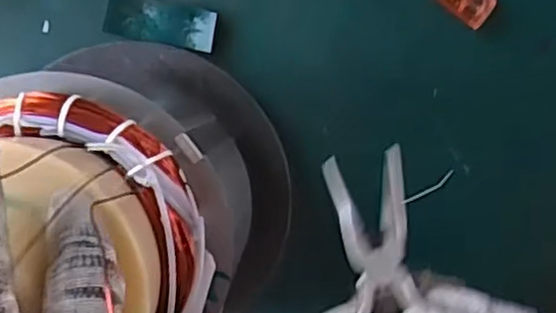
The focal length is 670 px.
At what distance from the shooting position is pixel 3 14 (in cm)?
44.6

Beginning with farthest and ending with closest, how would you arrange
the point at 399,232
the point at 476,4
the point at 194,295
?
the point at 476,4 → the point at 194,295 → the point at 399,232

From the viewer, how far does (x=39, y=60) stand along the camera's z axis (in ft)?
1.461

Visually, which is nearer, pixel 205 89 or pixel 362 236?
pixel 362 236

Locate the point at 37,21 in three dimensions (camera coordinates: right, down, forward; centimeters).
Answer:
(-15.7, -8.8, 44.5)

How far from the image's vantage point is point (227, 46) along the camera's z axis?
0.431 m

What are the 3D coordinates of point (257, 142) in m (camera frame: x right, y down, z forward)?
(-0.013, -0.009, 0.432)

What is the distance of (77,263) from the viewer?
0.667 feet

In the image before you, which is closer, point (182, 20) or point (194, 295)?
point (194, 295)

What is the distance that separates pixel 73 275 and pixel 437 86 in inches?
11.48

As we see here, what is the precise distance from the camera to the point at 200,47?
17.07 inches

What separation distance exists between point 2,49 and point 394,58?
0.255m

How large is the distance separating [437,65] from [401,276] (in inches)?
8.45

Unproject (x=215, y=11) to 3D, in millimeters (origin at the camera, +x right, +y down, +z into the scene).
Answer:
(-40, -93, 430)

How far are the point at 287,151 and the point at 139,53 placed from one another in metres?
0.112

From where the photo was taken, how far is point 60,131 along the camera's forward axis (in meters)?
0.277

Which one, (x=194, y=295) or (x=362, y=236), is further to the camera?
(x=194, y=295)

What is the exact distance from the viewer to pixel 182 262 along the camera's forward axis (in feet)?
0.911

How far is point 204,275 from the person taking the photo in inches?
11.26

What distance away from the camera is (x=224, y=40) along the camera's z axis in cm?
43.1

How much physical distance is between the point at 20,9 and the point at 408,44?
0.254 m

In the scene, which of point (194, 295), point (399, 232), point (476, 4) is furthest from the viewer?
point (476, 4)

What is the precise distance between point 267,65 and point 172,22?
0.221ft
